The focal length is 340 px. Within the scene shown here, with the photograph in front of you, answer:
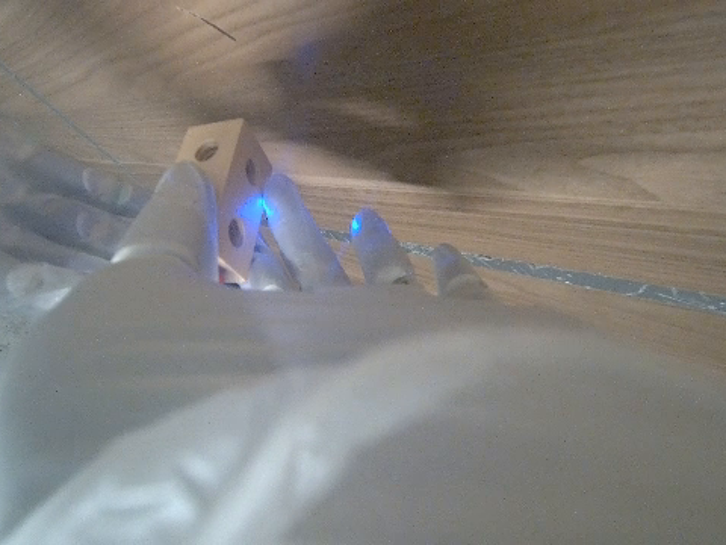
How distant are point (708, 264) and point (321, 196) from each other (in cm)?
24.0

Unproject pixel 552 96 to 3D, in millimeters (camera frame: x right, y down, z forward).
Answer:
(75, -65, 145)

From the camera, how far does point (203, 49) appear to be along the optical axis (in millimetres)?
201

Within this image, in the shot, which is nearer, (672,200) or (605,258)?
(672,200)

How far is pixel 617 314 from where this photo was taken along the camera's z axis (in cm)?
25.3

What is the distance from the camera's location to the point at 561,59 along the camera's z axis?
0.433ft

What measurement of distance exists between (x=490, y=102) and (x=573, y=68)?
3.2cm

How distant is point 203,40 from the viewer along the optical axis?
0.19 metres

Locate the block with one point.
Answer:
[224, 180]

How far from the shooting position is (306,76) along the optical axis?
186 millimetres

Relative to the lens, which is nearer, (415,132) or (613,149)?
(613,149)

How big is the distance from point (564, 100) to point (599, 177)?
43 millimetres

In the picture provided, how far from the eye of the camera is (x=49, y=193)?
161 mm

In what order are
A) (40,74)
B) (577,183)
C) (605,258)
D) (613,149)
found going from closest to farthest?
(613,149), (577,183), (605,258), (40,74)

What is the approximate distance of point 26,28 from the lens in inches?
10.27

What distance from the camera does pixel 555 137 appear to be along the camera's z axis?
15.9 centimetres

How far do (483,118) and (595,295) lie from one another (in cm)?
15.4

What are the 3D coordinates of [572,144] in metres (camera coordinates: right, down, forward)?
(0.091, -0.051, 0.159)
